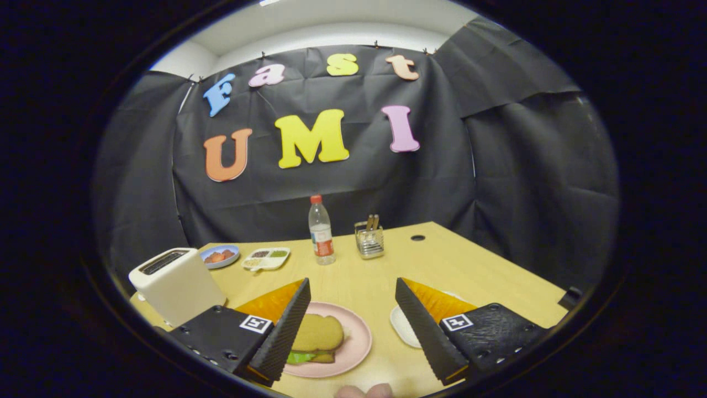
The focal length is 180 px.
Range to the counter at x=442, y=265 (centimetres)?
41.1 centimetres.

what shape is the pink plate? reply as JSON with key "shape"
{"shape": "round"}

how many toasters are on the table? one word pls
One

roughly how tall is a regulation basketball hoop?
The rim sits 10 feet (about 3.05 m) above the floor.

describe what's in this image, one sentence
A two-jaw gripper reaches over a wooden table with a sandwich on a pink plate, a toaster, a bottle and other dishes, in front of a black cloth backdrop with colorful letters.

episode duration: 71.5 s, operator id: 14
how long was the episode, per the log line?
71.5 s

